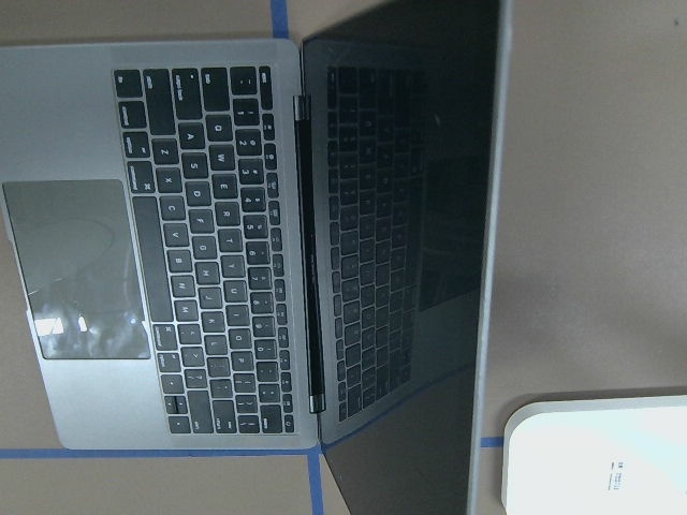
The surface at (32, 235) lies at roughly 35.0cm from the camera.
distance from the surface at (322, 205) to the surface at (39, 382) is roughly 26.8cm
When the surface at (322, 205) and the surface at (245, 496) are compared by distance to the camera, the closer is the surface at (322, 205).
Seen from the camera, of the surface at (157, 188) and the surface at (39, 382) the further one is the surface at (39, 382).
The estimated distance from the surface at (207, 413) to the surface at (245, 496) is 9.1cm.
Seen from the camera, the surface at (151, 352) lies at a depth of 37.1cm.
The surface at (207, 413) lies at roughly 38.8cm from the camera.
